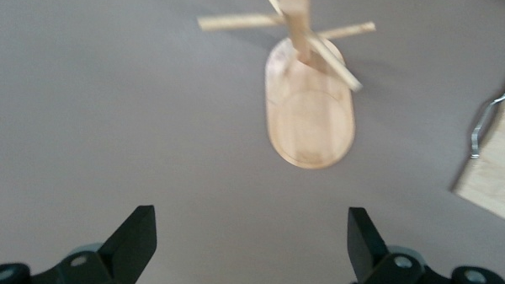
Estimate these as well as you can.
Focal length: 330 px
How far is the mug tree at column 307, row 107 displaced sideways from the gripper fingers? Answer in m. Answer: 0.068m to the right.
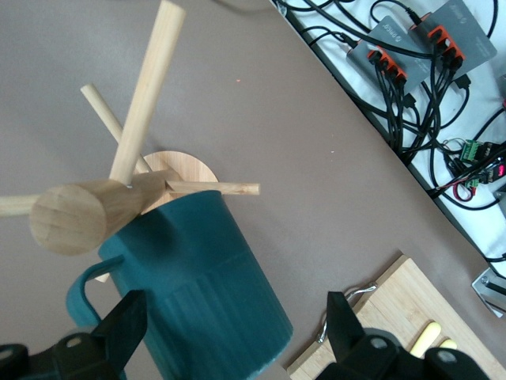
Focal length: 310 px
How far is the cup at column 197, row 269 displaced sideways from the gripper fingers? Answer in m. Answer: 0.019m to the left.
